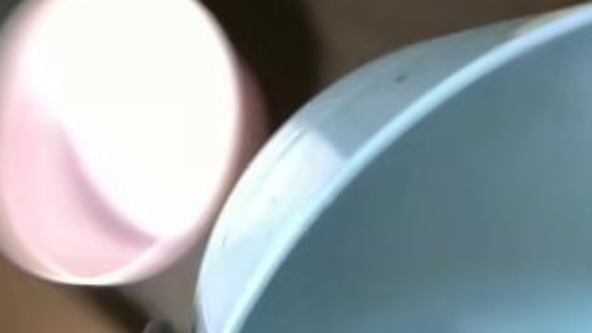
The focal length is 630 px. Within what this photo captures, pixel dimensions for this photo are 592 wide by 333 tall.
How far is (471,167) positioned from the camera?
121mm

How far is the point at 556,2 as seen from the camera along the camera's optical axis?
216 mm

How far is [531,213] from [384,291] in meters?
0.031

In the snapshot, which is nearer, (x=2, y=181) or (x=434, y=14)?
(x=434, y=14)

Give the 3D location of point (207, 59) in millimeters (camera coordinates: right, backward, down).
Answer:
(-30, -210, -36)

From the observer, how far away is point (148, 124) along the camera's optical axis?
263 mm

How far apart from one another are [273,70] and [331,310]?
147 millimetres

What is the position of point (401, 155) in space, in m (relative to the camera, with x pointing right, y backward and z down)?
(0.018, -0.114, -0.002)

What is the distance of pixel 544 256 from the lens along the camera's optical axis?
0.436 feet

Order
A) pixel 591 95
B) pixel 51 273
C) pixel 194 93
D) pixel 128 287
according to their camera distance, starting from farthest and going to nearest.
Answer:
pixel 128 287 > pixel 194 93 > pixel 51 273 > pixel 591 95

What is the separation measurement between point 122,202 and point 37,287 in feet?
0.231

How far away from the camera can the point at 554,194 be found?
0.128 metres

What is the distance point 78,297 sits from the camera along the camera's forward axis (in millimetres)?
279

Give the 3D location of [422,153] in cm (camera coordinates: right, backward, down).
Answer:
(2.1, -11.6, -0.2)

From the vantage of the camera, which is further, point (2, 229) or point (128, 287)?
point (128, 287)

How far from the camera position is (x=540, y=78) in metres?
0.115

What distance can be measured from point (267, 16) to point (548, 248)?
15.7cm

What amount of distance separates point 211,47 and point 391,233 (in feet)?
0.369

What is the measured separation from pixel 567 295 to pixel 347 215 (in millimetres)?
51

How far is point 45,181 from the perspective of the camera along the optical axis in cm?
26.5

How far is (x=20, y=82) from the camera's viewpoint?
0.837 ft

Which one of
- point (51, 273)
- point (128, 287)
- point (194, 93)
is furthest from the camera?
point (128, 287)

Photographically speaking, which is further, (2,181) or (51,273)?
(2,181)
